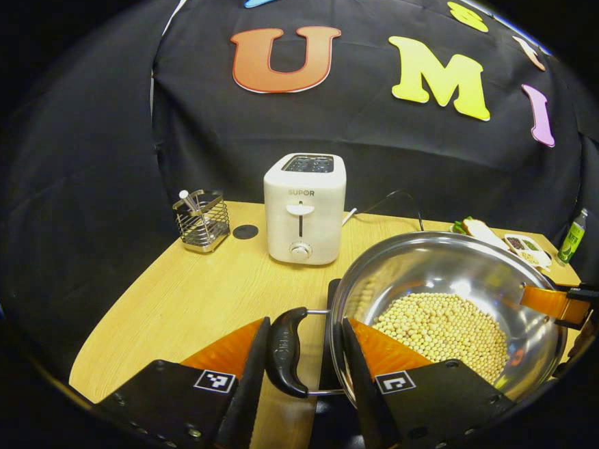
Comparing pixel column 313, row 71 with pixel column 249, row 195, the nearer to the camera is pixel column 313, row 71.
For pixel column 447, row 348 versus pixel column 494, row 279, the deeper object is pixel column 494, row 279.
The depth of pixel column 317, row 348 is 8.0 inches.
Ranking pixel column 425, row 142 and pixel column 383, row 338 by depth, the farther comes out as pixel column 425, row 142.
